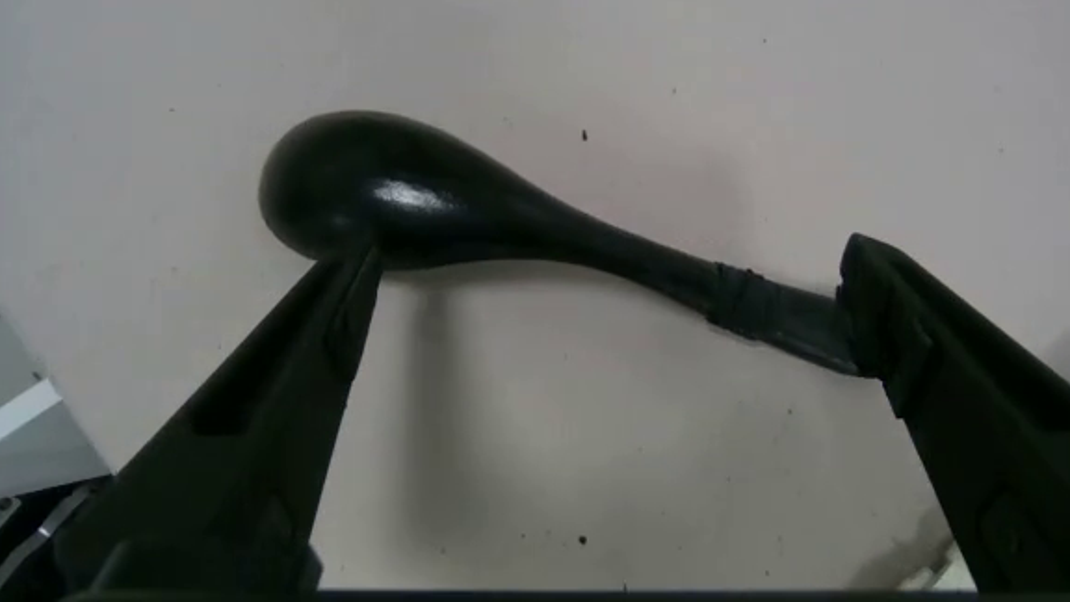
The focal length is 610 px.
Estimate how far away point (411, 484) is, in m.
0.148
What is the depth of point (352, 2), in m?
0.166
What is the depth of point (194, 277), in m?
0.150
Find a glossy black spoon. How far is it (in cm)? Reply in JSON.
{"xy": [374, 177], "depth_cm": 13.1}
